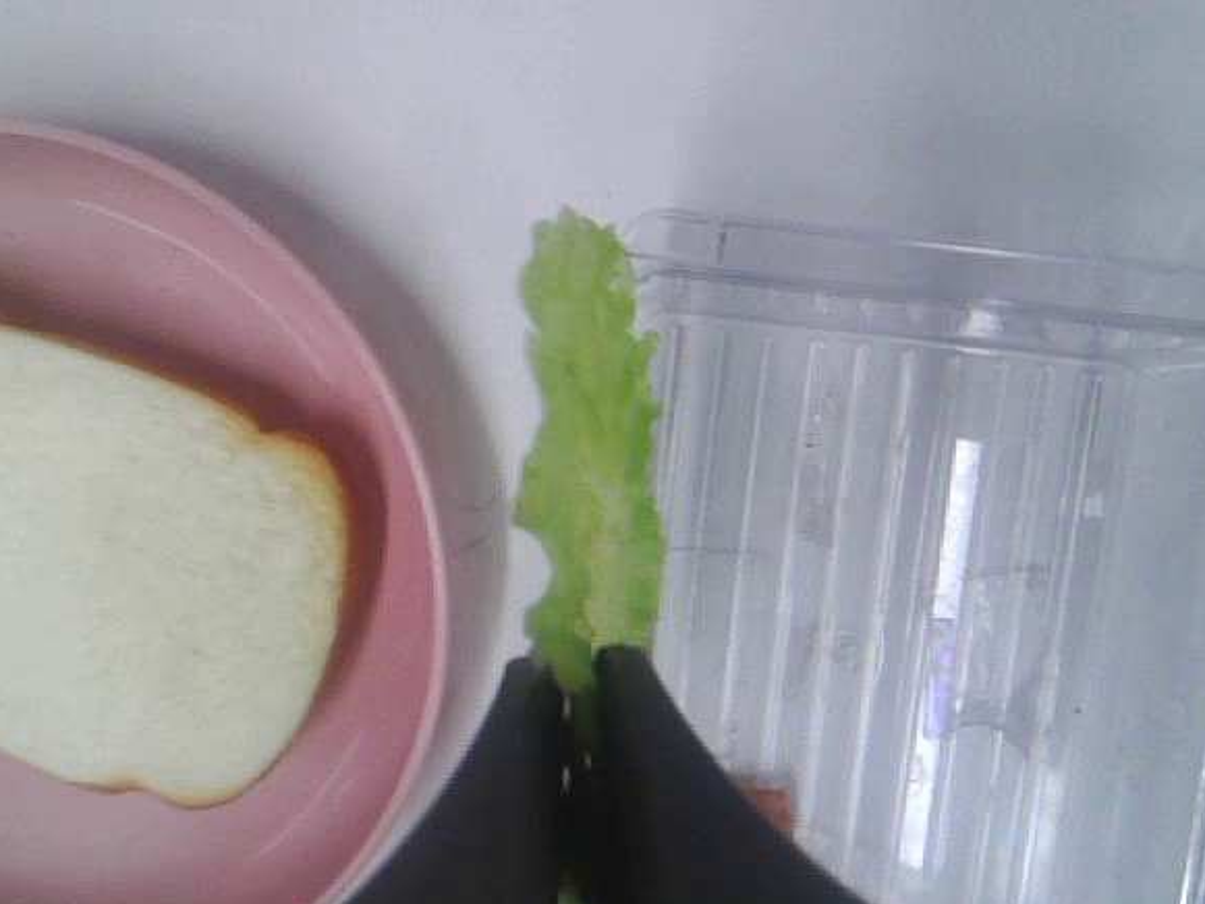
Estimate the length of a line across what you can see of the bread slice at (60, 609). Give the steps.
Actual size: about 9.7 cm
Opposite edges: (8, 751), (147, 372)
Size in the image = sqrt((147 - 8)^2 + (751 - 372)^2) = 404 px
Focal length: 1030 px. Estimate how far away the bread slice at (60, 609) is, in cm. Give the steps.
Depth = focal length * actual size / size in the image = 1030 * 9.7 / 404 = 24.7 cm
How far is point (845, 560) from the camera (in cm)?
26.1
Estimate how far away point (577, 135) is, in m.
0.254
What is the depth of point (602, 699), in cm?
10.5
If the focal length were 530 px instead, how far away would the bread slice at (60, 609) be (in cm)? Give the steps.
Depth = focal length * actual size / size in the image = 530 * 9.7 / 404 = 12.7 cm
